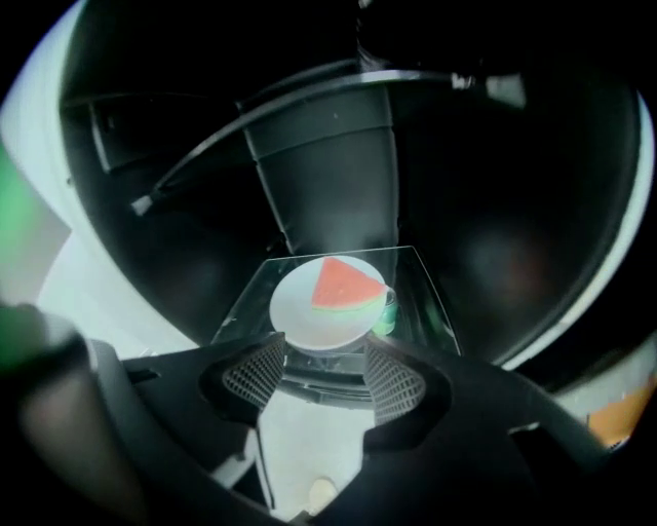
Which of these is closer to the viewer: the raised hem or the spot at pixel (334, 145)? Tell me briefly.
I can't see the raised hem here.
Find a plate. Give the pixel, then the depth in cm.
(304, 313), 17.8 cm
